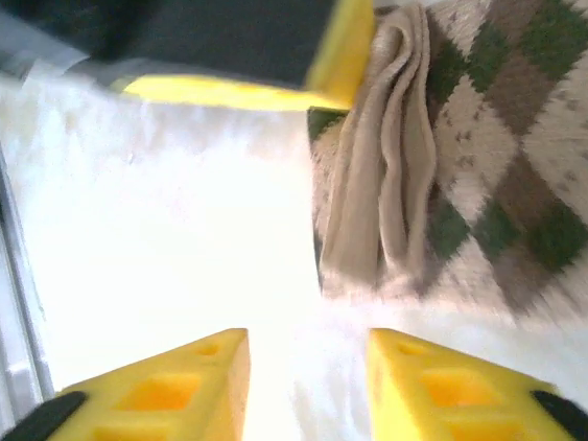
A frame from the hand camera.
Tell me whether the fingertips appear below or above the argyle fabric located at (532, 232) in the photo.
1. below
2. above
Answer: 1.
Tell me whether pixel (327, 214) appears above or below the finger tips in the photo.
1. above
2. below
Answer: 1.
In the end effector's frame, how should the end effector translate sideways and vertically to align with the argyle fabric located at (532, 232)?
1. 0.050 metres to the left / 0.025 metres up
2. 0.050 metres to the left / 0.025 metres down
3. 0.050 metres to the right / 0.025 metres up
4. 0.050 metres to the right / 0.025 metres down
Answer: 3.
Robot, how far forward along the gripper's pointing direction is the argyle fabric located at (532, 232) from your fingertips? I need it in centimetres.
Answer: 0.9 centimetres
